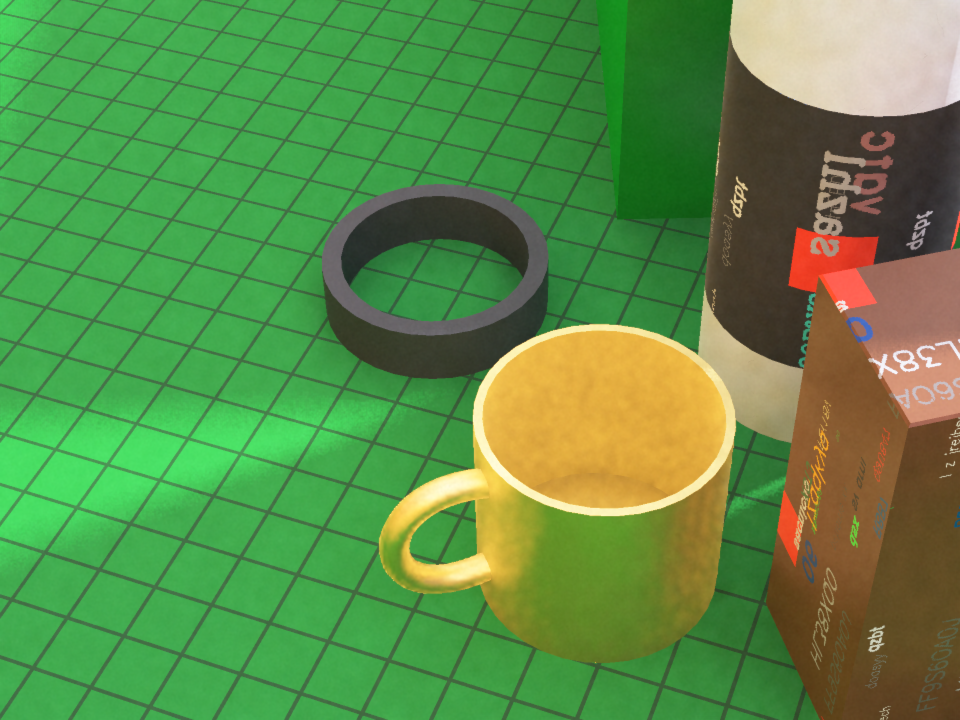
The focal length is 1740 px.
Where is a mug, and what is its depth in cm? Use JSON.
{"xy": [591, 452], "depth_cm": 63.8}
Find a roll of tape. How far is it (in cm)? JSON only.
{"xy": [433, 222], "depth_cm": 74.0}
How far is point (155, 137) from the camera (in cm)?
80.0
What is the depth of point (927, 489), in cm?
47.6
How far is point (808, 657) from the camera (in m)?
0.571
